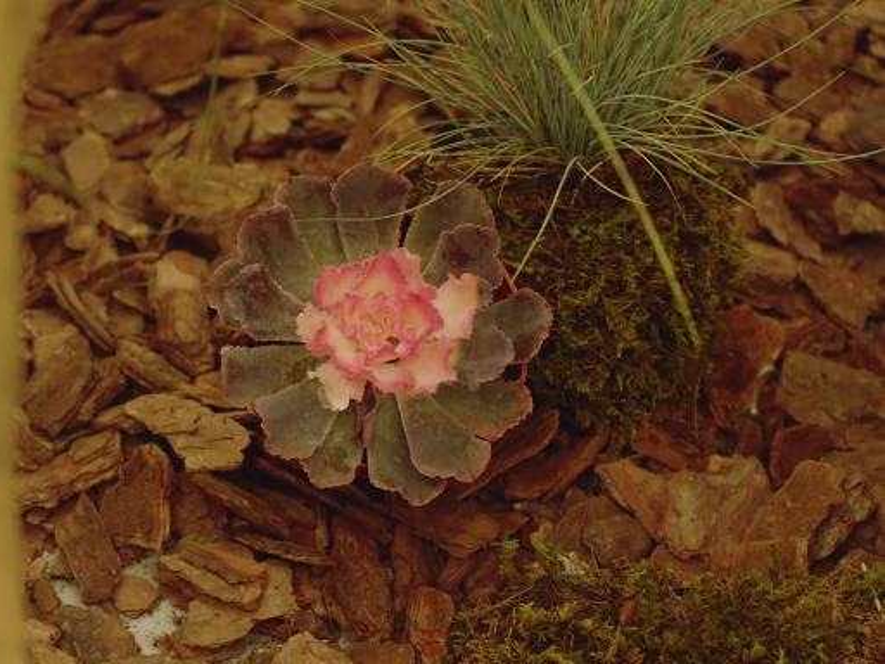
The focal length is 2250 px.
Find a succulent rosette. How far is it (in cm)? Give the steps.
Position in the image: (379, 331)
Opposite edges: (268, 210), (490, 459)
Span in the image = √((490 - 268)² + (459 - 210)²) = 334 px
True span ≈ 18.9 cm
Depth = focal length · true span / span in the image = 2250 · 18.9 / 334 = 127.3 cm
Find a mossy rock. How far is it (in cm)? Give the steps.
Position in the image: (621, 293)
Opposite edges: (607, 182), (638, 424)
Span in the image = √((638 - 607)² + (424 - 182)²) = 244 px
True span ≈ 14.6 cm
Depth = focal length · true span / span in the image = 2250 · 14.6 / 244 = 134.6 cm
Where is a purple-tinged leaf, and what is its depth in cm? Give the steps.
Position in the image: (396, 457)
Opposite edges: (377, 400), (419, 505)
Span in the image = √((419 - 377)² + (505 - 400)²) = 113 px
True span ≈ 6.4 cm
Depth = focal length · true span / span in the image = 2250 · 6.4 / 113 = 127.4 cm
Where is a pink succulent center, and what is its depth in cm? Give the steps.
Position in the image: (386, 325)
Opposite edges: (303, 341), (476, 306)
Span in the image = √((476 - 303)² + (341 - 306)²) = 177 px
True span ≈ 9.9 cm
Depth = focal length · true span / span in the image = 2250 · 9.9 / 177 = 125.8 cm
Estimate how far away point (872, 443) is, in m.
1.367
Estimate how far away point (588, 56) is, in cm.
134.5
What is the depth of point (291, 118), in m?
1.560
